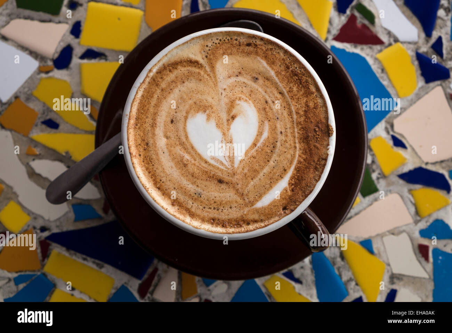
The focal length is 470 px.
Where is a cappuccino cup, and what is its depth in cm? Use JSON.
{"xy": [229, 136], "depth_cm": 22.8}
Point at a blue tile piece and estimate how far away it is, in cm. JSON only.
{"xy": [106, 247], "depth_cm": 28.8}
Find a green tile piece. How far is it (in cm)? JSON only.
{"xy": [368, 184], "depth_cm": 29.2}
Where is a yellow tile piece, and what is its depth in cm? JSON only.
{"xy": [80, 276], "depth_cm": 28.9}
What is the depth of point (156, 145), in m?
0.23
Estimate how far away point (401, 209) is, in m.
0.29
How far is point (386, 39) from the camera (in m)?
0.29
